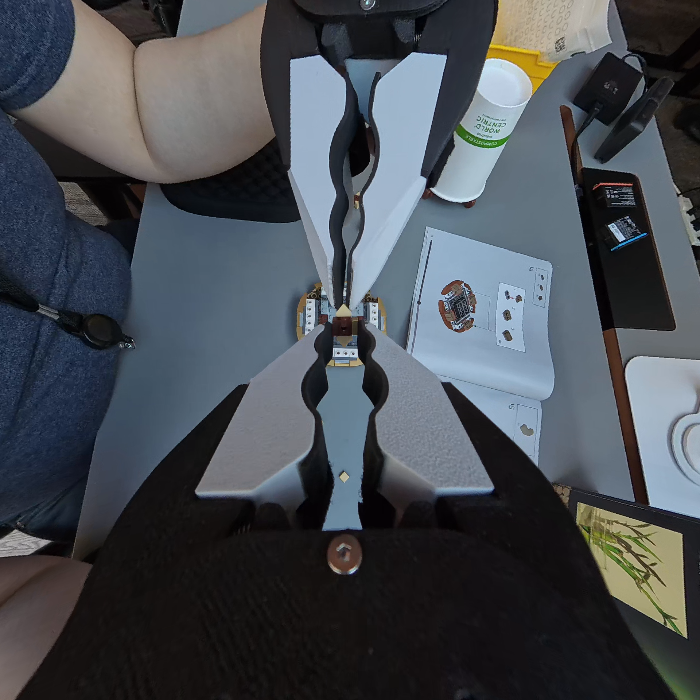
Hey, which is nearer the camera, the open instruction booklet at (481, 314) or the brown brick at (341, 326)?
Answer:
Should be the brown brick.
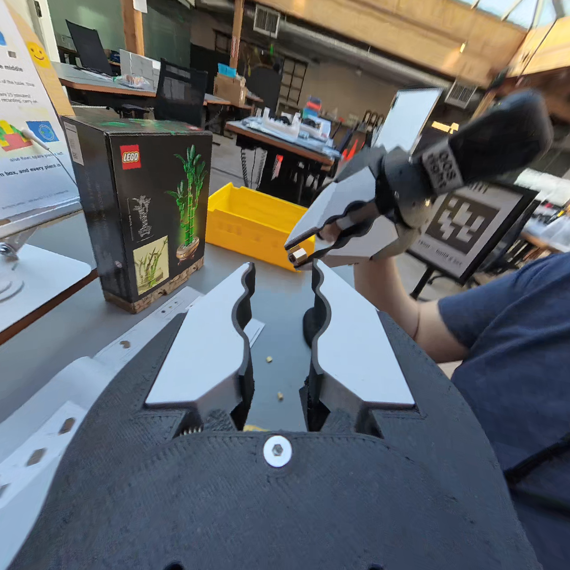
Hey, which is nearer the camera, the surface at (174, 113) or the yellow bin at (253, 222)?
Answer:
Should be the yellow bin at (253, 222).
